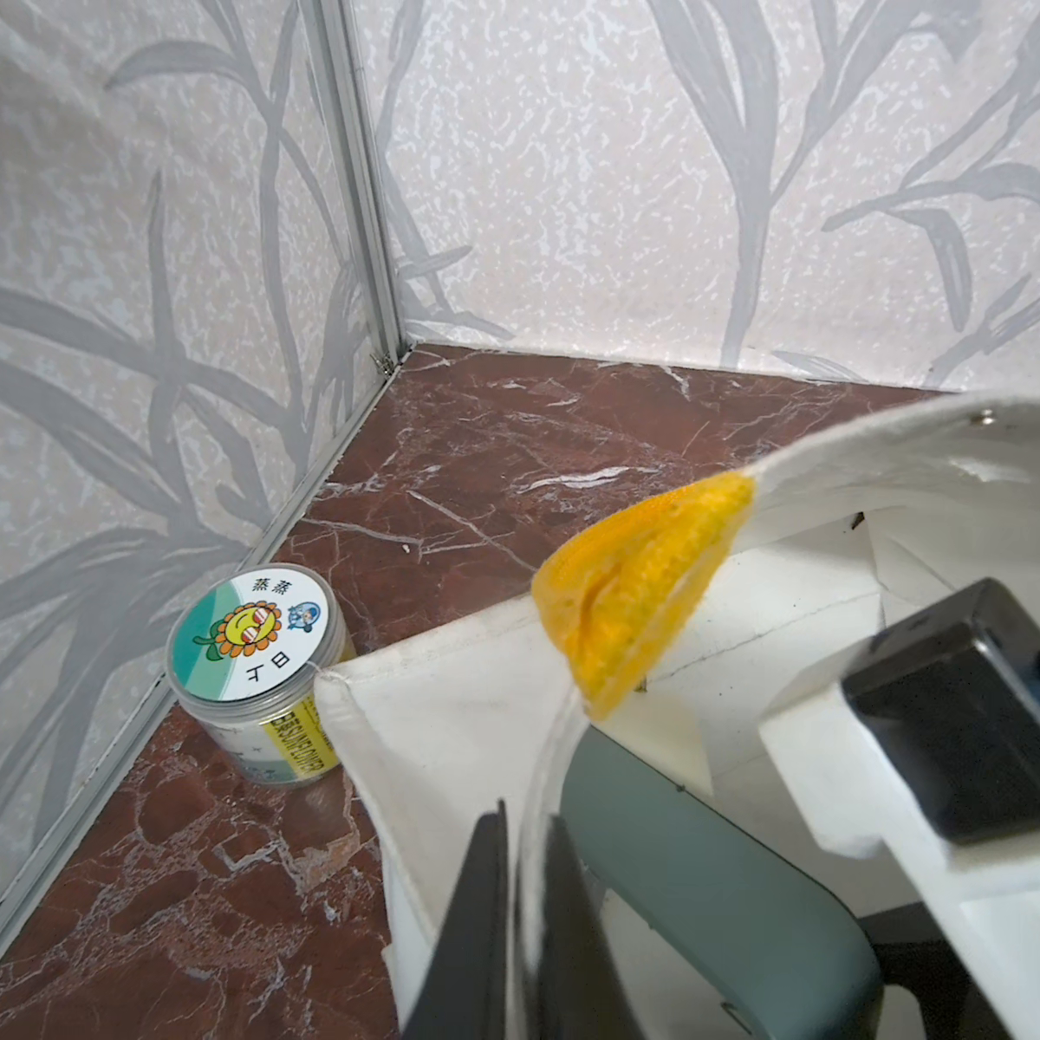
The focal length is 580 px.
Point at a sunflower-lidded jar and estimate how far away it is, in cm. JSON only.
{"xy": [254, 640], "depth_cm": 28.6}
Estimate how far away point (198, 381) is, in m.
0.436
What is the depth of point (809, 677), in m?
0.118
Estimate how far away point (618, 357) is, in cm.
63.6
